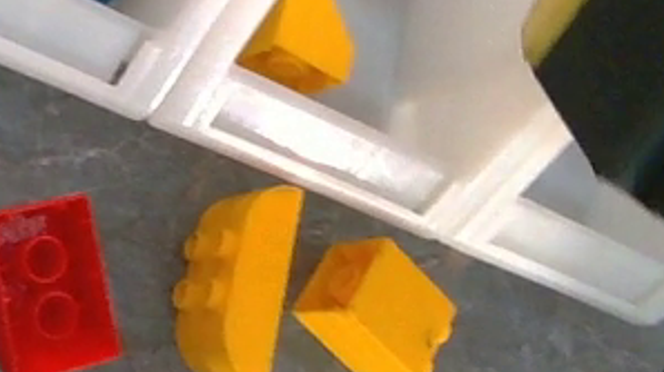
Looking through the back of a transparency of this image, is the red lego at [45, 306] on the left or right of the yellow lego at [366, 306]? Right.
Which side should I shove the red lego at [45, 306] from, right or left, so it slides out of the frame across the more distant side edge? Left.
